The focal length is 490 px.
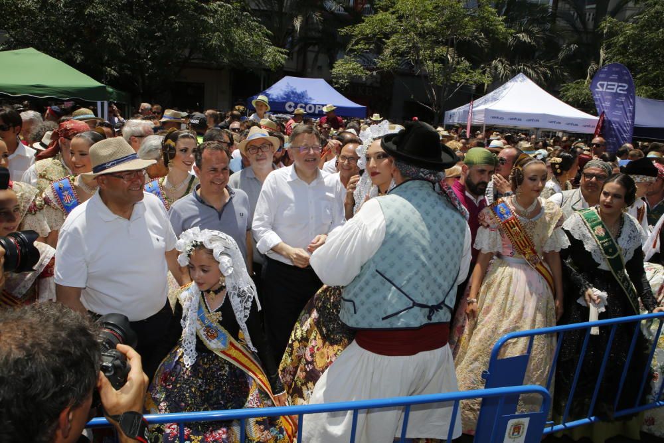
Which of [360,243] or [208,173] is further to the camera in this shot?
[208,173]

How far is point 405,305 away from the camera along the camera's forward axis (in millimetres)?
2332

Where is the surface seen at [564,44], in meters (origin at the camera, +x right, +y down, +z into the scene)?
(16.50, -12.56, 34.53)

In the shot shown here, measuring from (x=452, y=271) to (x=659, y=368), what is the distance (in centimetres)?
266

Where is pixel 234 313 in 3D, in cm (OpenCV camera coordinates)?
(-56, 53, 281)

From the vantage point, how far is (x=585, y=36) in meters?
35.0

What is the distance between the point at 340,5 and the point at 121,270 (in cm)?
2874

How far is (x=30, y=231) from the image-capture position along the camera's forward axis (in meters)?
2.40

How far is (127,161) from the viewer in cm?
293

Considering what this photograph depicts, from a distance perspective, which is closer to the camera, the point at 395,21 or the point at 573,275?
the point at 573,275

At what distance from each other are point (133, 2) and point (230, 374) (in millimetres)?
21211

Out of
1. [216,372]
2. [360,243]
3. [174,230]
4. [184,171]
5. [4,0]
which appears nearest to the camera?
[360,243]

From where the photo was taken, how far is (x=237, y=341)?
2.83 m

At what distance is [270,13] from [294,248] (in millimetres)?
26895

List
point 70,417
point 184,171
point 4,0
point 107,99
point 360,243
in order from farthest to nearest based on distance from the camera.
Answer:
point 4,0 > point 107,99 > point 184,171 > point 360,243 > point 70,417

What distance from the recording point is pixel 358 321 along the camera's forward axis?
94.9 inches

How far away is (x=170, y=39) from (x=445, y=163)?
66.6ft

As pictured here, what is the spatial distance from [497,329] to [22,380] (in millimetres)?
3188

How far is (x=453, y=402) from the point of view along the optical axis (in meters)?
2.49

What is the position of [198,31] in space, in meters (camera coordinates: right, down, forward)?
(-5.52, -7.84, 20.05)

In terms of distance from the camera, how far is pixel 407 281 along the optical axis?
232 cm

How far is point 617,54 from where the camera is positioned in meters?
22.5

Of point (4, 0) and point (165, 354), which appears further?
point (4, 0)
